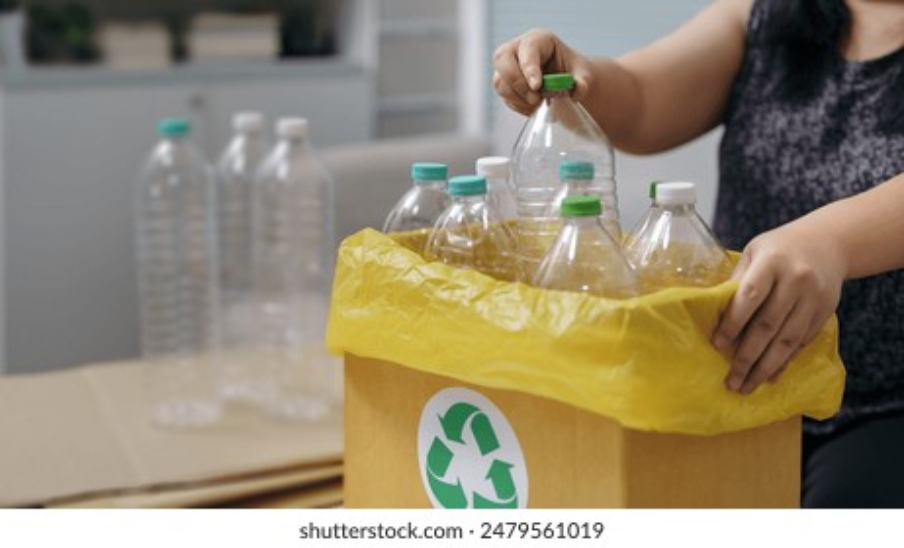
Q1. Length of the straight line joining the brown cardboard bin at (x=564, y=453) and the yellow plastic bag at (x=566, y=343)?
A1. 9.7cm

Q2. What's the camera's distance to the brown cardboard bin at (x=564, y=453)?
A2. 184.1cm

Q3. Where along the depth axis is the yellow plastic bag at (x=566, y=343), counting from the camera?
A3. 180.8cm

